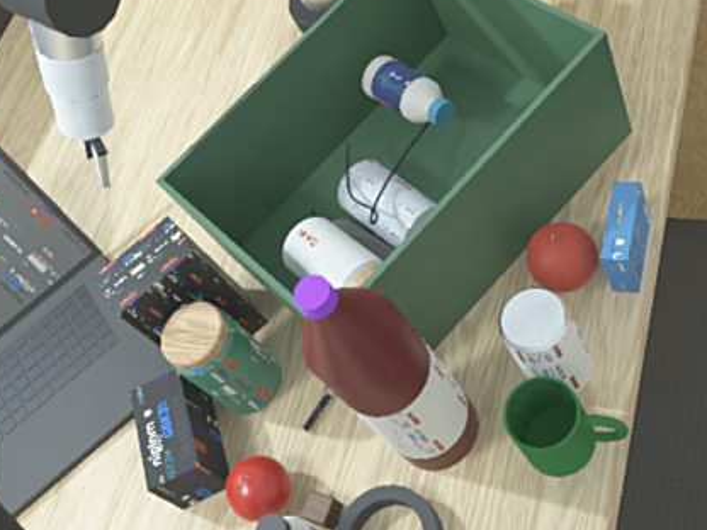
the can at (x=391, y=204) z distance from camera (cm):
108.0
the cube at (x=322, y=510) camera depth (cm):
98.9
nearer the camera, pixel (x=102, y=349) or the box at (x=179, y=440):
box at (x=179, y=440)
